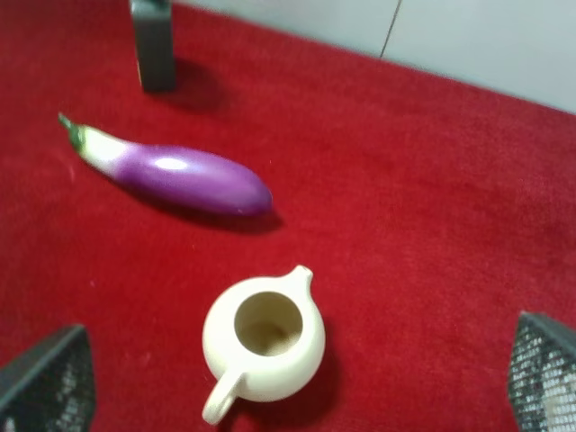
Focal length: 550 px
closer to viewer the spot at (283,224) vs the spot at (346,56)	spot at (283,224)
the spot at (283,224) / the spot at (209,57) distance (centimetres)	21.8
range to the spot at (69,217) (centimetres)	46.3
the spot at (244,91) depth (centimetres)	57.1
camera-nearest of the spot at (490,326) and the spot at (209,57)	spot at (490,326)
